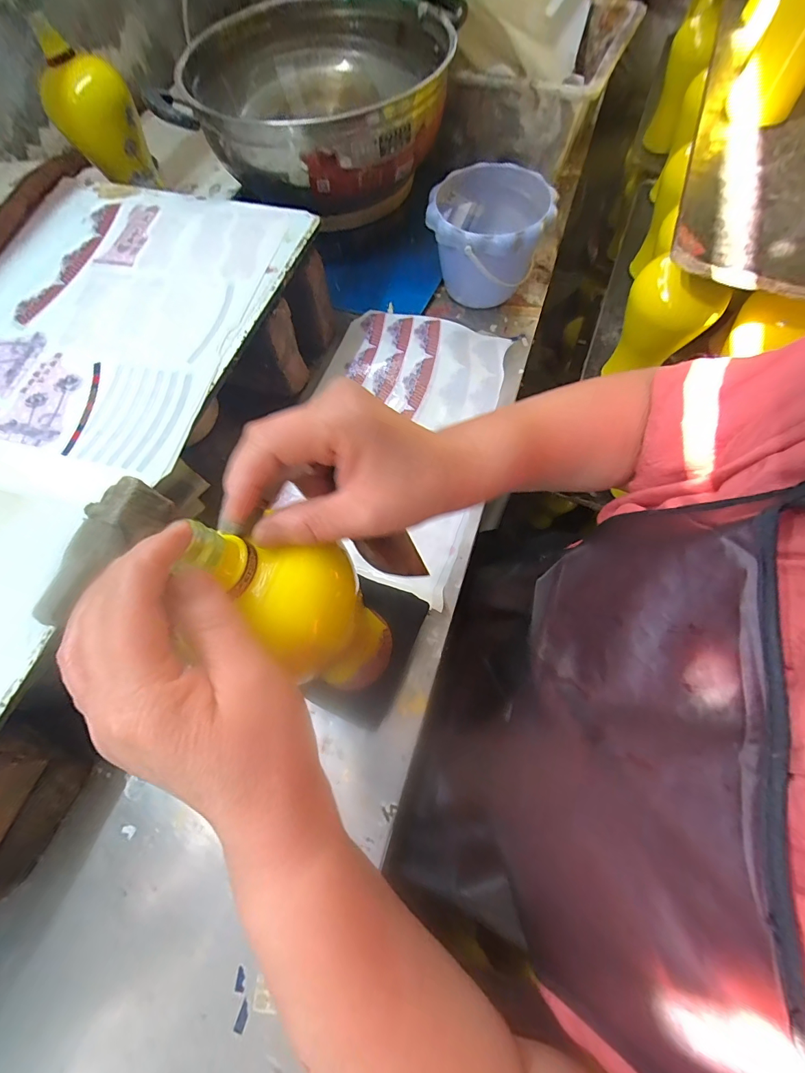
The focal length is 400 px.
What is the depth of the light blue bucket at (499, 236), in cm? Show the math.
Edges: (490, 162), (490, 309)
True size ≈ 19.7 cm
Apparent size = 309 − 162 = 147 px
Depth = focal length × true size / apparent size = 400 × 19.7 / 147 = 53.6 cm
